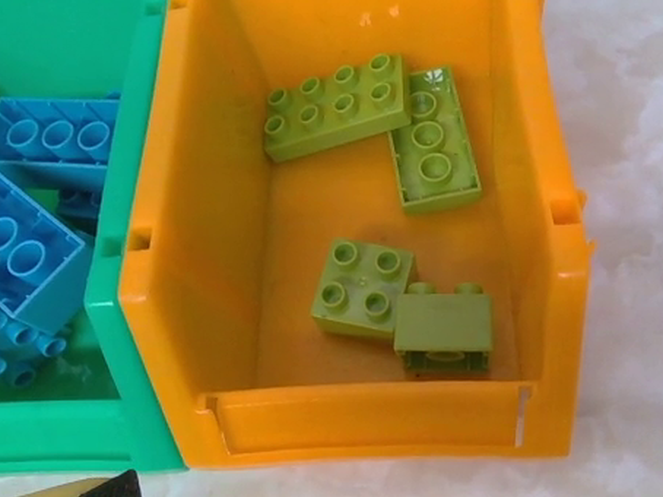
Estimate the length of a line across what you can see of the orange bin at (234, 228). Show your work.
Physical size ≈ 12.2 cm
Edges: (136, 200), (581, 200)
Apparent size = 581 − 136 = 445 px
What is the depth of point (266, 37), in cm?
22.9
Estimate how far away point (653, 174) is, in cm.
23.3
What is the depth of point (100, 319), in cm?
15.5
